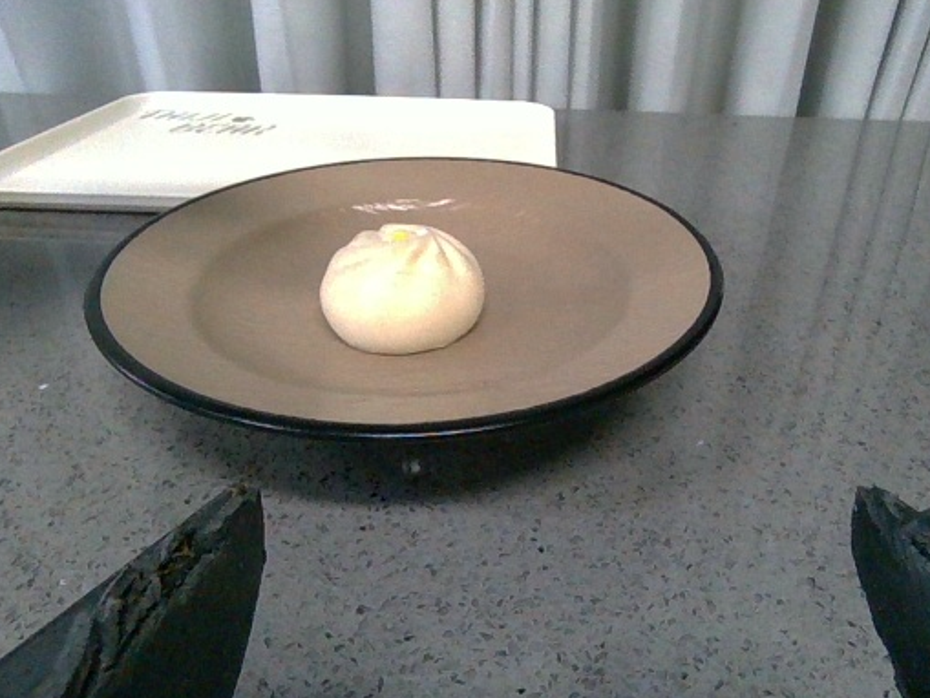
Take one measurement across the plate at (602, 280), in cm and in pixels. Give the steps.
Real span ≈ 20.8 cm
Opposite edges: (86, 311), (721, 283)
Span in the image = √((721 - 86)² + (311 - 283)²) = 636 px
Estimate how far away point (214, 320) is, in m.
0.262
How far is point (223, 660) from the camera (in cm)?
8.8
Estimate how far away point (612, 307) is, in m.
0.269
